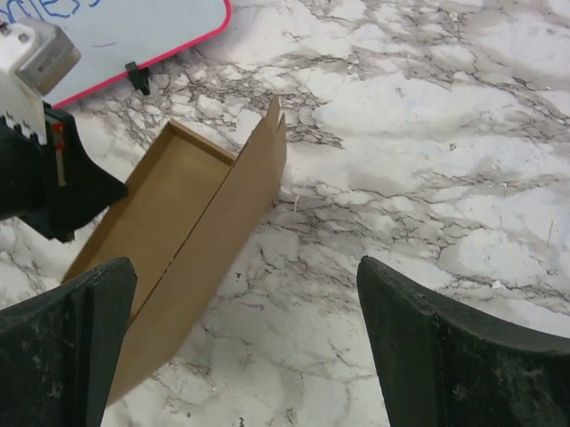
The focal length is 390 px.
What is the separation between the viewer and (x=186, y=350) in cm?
38.0

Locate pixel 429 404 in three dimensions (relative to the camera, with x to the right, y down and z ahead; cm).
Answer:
(3.2, 4.3, 8.8)

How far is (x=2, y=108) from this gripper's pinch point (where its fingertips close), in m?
0.23

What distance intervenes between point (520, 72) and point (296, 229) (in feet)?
0.88

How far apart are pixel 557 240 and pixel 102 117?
0.51 meters

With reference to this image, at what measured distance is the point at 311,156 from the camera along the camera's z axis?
410 millimetres

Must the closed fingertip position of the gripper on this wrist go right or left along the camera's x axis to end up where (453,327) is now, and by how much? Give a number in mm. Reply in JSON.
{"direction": "right", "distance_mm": 50}

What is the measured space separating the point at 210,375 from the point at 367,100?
0.32 m

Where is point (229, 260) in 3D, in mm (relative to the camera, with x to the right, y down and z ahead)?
(-54, 45, 373)

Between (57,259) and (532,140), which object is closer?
(532,140)

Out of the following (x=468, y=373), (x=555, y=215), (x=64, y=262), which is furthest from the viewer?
(x=64, y=262)

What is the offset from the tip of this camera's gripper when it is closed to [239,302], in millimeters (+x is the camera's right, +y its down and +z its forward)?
(-30, 69, 234)

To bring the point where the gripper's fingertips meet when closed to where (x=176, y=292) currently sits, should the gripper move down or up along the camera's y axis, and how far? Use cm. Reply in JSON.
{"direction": "down", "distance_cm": 3.9}

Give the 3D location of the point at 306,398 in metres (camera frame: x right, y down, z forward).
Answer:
(0.019, 0.166, 0.348)

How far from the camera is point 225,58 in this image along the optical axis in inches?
18.35

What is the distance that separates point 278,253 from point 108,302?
0.901ft

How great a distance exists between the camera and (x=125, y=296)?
0.14 m

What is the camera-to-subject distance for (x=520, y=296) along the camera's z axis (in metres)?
0.34

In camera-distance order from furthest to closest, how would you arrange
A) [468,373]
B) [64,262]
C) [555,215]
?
[64,262] → [555,215] → [468,373]

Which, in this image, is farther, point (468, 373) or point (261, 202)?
point (261, 202)

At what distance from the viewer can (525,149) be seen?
371 millimetres

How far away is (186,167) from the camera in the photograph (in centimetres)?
40.8

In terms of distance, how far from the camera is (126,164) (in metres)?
0.45

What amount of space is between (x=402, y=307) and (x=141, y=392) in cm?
36.1

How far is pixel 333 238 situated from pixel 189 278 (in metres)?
0.15

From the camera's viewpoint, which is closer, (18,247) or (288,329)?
(288,329)

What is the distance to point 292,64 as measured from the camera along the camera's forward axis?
17.51 inches
